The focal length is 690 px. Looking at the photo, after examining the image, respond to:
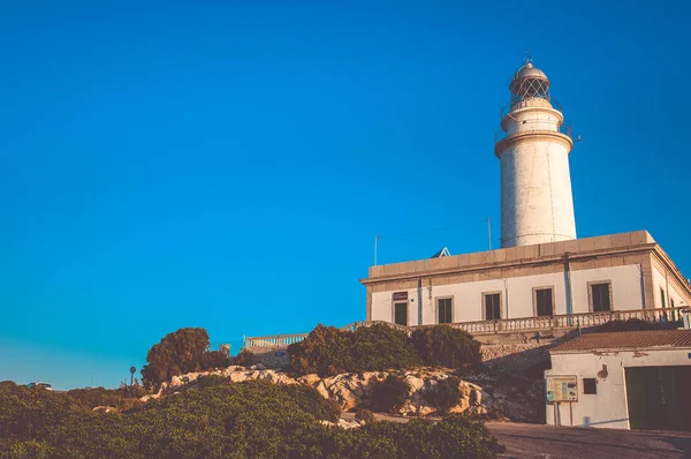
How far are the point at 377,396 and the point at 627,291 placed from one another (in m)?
10.7

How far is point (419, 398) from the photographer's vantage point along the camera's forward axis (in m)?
21.3

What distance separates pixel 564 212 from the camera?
103 feet

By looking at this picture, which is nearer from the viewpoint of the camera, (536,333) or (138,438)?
(138,438)

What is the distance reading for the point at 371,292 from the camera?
107 ft

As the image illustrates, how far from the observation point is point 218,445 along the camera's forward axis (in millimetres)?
12172

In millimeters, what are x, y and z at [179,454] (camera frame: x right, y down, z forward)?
(-2930, 3964, 12133)

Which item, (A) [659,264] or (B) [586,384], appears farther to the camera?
(A) [659,264]

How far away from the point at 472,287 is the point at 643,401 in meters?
11.6

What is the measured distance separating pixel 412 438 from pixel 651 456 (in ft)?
15.1

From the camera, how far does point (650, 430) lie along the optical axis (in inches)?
675

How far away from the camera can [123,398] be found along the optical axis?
23922 millimetres

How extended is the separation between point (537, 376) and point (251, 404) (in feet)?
36.8

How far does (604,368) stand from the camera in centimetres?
1853

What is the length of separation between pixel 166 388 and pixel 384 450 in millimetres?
16727

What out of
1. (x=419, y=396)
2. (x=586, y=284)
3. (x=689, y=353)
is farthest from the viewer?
(x=586, y=284)

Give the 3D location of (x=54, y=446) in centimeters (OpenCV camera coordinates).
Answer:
(-565, 422, 1339)

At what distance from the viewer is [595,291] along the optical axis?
2638 cm

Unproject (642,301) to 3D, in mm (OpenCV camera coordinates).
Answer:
(10846, 2633, 25203)

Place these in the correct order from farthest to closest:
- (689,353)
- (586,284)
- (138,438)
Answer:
(586,284) → (689,353) → (138,438)

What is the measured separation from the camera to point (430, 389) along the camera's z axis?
21344mm

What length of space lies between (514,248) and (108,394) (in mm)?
16960

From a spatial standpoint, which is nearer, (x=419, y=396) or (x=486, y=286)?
(x=419, y=396)
